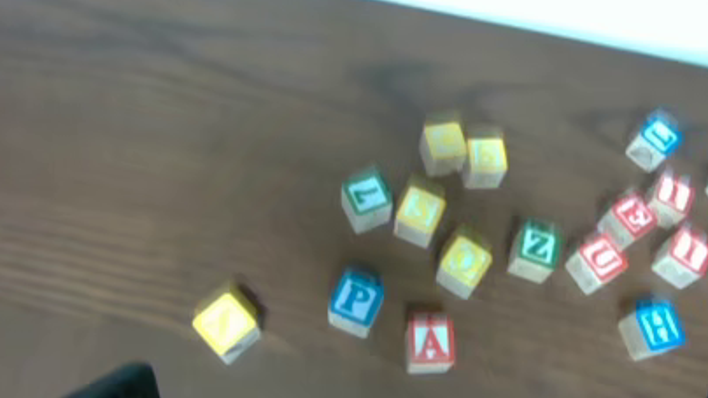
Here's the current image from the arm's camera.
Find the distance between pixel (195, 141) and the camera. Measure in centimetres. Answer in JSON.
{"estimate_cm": 48.2}

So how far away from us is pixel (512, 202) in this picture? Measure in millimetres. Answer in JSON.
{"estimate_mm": 462}

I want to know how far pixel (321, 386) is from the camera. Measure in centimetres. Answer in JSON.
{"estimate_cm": 39.4}

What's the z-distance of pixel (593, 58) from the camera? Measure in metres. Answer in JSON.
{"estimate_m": 0.537}

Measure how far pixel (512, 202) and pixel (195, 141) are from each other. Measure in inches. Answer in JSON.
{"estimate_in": 10.4}

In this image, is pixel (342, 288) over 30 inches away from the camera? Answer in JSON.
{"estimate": false}

